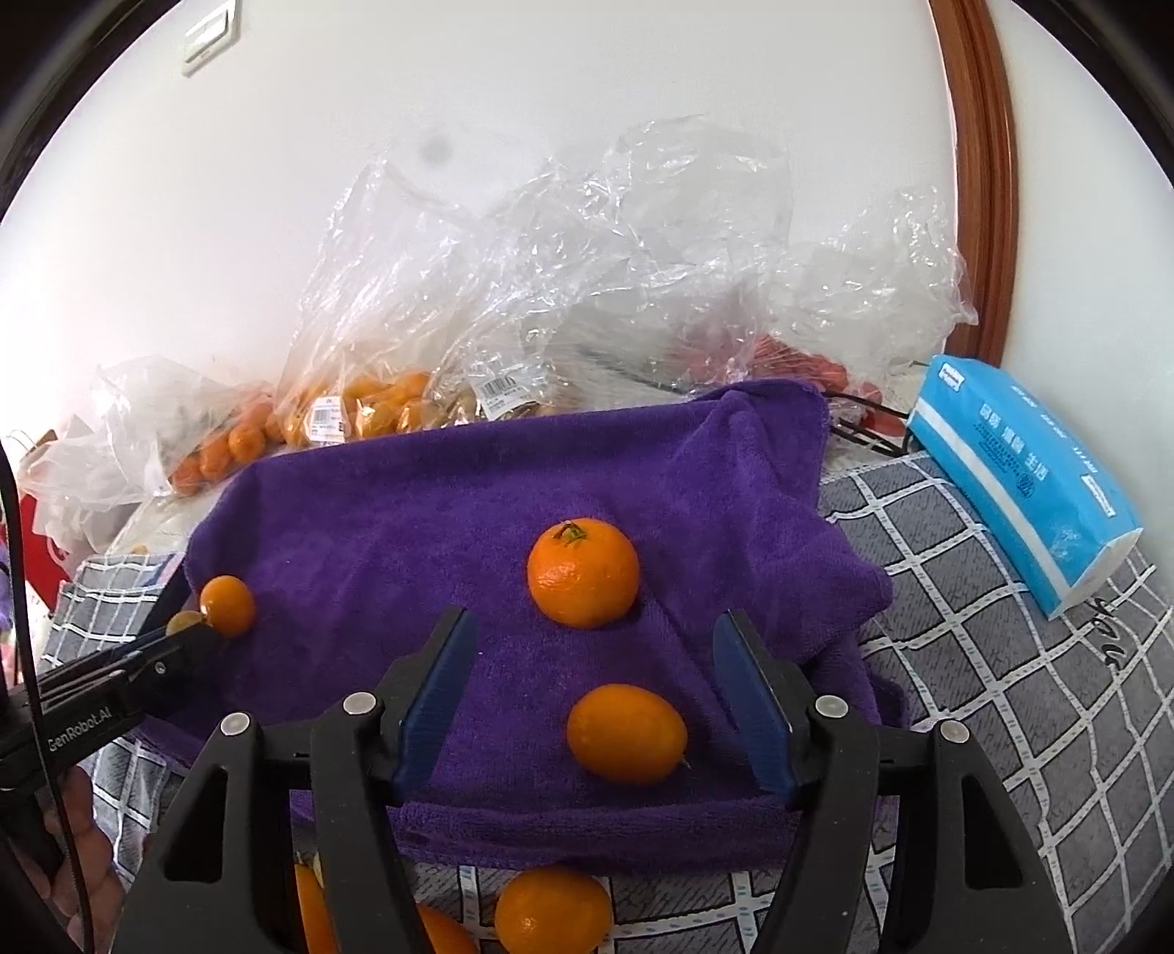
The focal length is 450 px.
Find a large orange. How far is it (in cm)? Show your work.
Position in the image: (580, 568)
Opposite edges: (528, 580), (638, 566)
Apparent size = sqrt((638 - 528)^2 + (580 - 566)^2) = 111 px
Real size ≈ 4.2 cm
Depth = focal length * real size / apparent size = 450 * 4.2 / 111 = 17.0 cm
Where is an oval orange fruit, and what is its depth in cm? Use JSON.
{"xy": [625, 733], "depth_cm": 11.4}
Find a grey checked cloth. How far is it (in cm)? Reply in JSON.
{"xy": [968, 630], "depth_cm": 13.6}
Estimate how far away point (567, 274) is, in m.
0.25
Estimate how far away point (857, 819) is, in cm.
4.5
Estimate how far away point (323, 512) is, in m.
0.25
